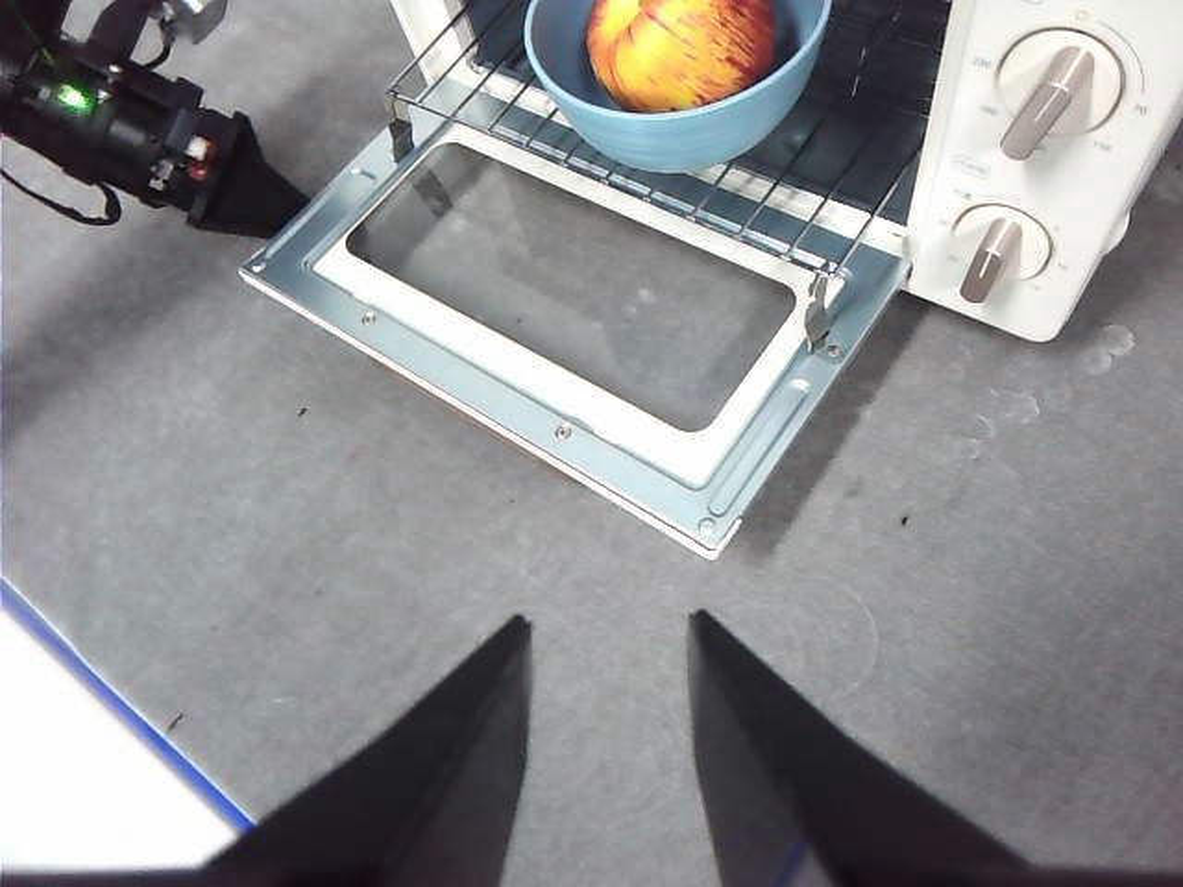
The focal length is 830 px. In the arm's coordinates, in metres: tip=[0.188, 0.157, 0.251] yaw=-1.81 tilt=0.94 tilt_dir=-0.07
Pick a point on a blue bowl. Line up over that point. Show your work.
Blue bowl: at (692, 139)
Going straight down, the gripper lands at: (735, 831)
Gap right in the picture ≈ 0.009 m, ignoring height (the point only appears left of the landing spot because of the viewpoint)
Gap up in the picture ≈ 0.224 m
Picture right, in the arm's axes = (cos(yaw), sin(yaw)) = (cos(-1.81), sin(-1.81)) = (-0.237, -0.972)
Picture up, in the arm's axes = (-sin(yaw), cos(yaw)) = (0.972, -0.237)
Move = gap right · picture right + gap up · picture up = 0.009 · (-0.237, -0.972) + 0.224 · (0.972, -0.237) = (0.216, -0.062) m
Goal = tip + move = (0.188, 0.157) + (0.216, -0.062) = (0.404, 0.095) m
Length of the move = √(0.216² + (-0.062)²) = 0.225 m
Lined up to begin with (within 0.02 m)? 0.225 ≥ 0.02, so no
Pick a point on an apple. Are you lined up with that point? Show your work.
Apple: at (662, 54)
Going straight down, the gripper lands at: (735, 831)
Gap right in the picture ≈ 0.002 m
Gap up in the picture ≈ 0.244 m
Picture right, in the arm's axes = (cos(yaw), sin(yaw)) = (cos(-1.81), sin(-1.81)) = (-0.237, -0.972)
Picture up, in the arm's axes = (-sin(yaw), cos(yaw)) = (0.972, -0.237)
Move = gap right · picture right + gap up · picture up = 0.002 · (-0.237, -0.972) + 0.244 · (0.972, -0.237) = (0.237, -0.060) m
Goal = tip + move = (0.188, 0.157) + (0.237, -0.060) = (0.425, 0.097) m
Length of the move = √(0.237² + (-0.060)²) = 0.244 m
Lined up (within 0.02 m)? 0.244 ≥ 0.02, so no
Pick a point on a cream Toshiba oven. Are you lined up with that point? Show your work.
Cream Toshiba oven: at (651, 328)
Going straight down, the gripper lands at: (735, 831)
Gap right in the picture ≈ -0.025 m
Gap up in the picture ≈ 0.234 m
Picture right, in the arm's axes = (cos(yaw), sin(yaw)) = (cos(-1.81), sin(-1.81)) = (-0.237, -0.972)
Picture up, in the arm's axes = (-sin(yaw), cos(yaw)) = (0.972, -0.237)
Move = gap right · picture right + gap up · picture up = -0.025 · (-0.237, -0.972) + 0.234 · (0.972, -0.237) = (0.233, -0.031) m
Goal = tip + move = (0.188, 0.157) + (0.233, -0.031) = (0.421, 0.126) m
Length of the move = √(0.233² + (-0.031)²) = 0.235 m
Lined up (within 0.02 m)? 0.235 ≥ 0.02, so no
